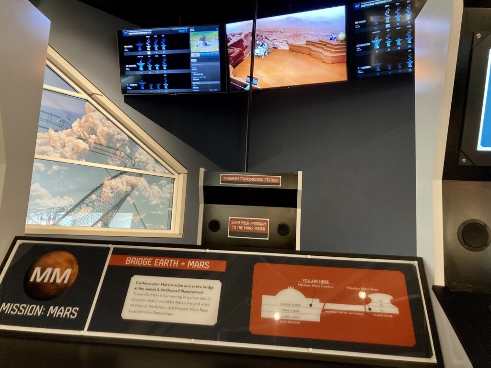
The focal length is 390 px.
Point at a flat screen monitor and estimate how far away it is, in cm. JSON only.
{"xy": [289, 49], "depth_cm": 384.6}
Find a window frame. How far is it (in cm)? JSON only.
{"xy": [131, 133], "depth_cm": 436.4}
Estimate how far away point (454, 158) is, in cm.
171.8
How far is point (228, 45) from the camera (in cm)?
400.4
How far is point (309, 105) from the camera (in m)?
4.294
